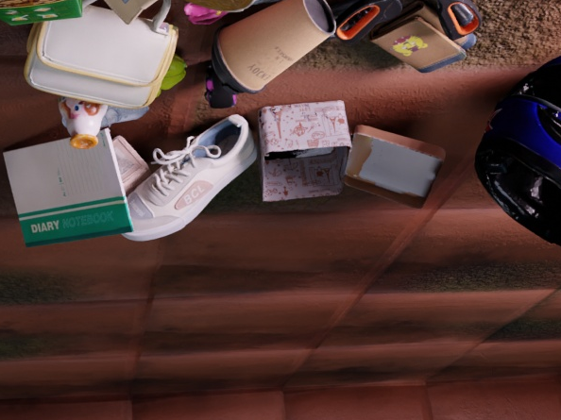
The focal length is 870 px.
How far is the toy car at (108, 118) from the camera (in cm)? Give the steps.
Endpoints: (59, 108), (148, 111)
Real size: about 12.2 cm
Apparent size = sqrt((148 - 59)^2 + (111 - 108)^2) = 89 px
Distance = focal length * real size / apparent size = 870 * 12.2 / 89 = 119.3 cm
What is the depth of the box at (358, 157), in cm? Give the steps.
Endpoints: (260, 149), (444, 156)
Real size: about 27.4 cm
Apparent size = sqrt((444 - 260)^2 + (156 - 149)^2) = 184 px
Distance = focal length * real size / apparent size = 870 * 27.4 / 184 = 129.6 cm
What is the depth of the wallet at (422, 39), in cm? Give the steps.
Endpoints: (371, 40), (473, 40)
Real size: about 12.9 cm
Apparent size = 473 - 371 = 102 px
Distance = focal length * real size / apparent size = 870 * 12.9 / 102 = 110.0 cm
